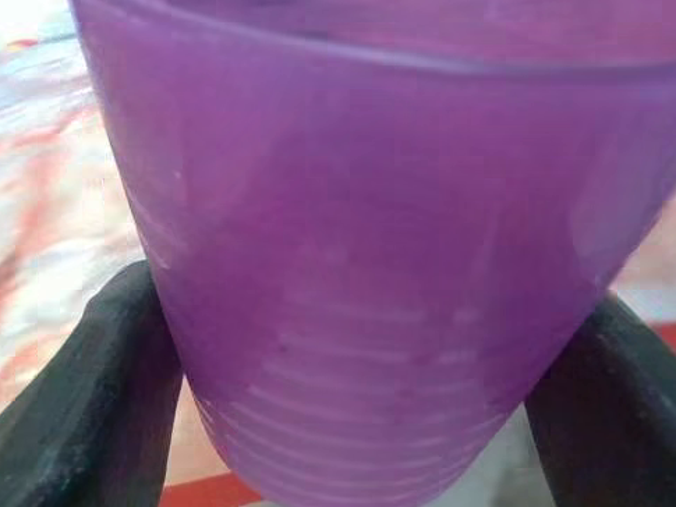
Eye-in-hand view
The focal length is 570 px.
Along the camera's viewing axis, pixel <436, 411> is 0.069 m out.
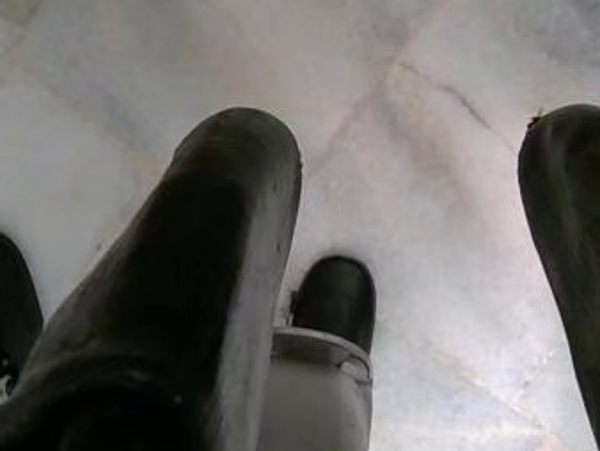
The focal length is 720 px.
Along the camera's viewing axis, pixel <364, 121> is 0.634 m out.
